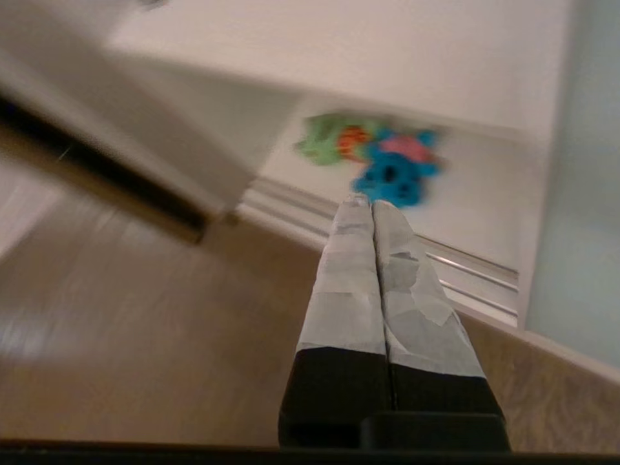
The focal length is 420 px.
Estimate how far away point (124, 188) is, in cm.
96.4
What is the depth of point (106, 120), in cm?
73.2
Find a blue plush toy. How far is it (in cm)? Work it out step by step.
Position in the image: (389, 181)
Edges: (369, 150), (425, 176)
Size in pixels = sqrt((425 - 369)^2 + (176 - 150)^2) = 62 px
Actual size: about 12.9 cm
Distance from the camera = focal length * actual size / size in pixels = 420 * 12.9 / 62 = 87.4 cm
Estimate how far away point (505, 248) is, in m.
0.777
